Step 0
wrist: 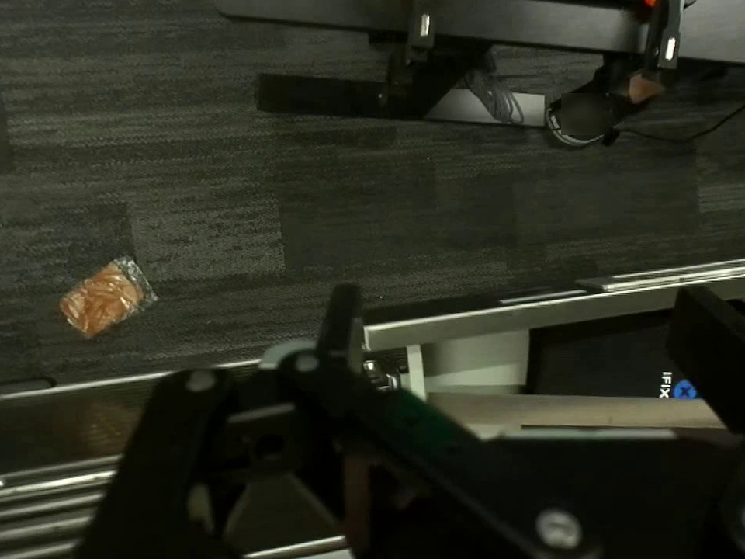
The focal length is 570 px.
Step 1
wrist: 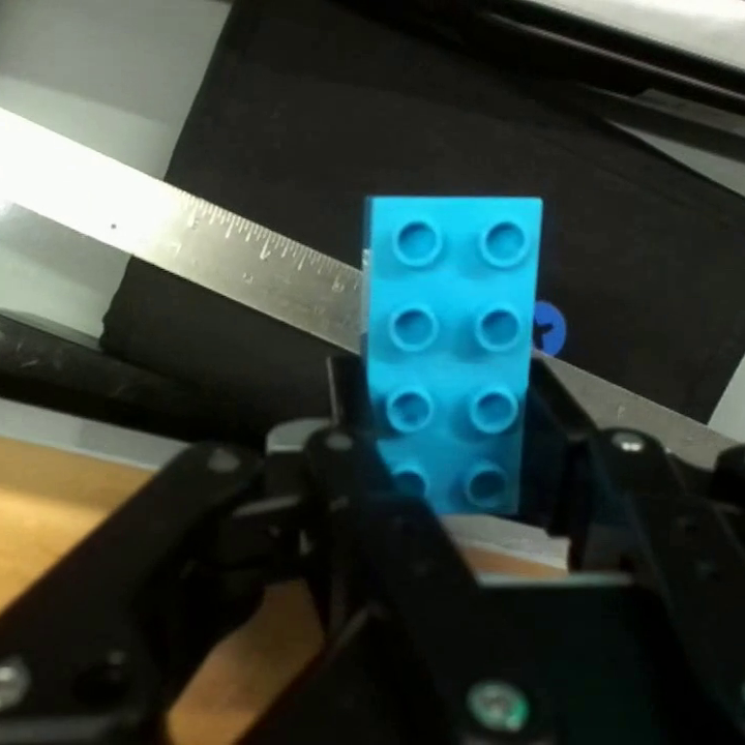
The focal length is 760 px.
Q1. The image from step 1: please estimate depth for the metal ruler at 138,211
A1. Approximately 24 centimeters.

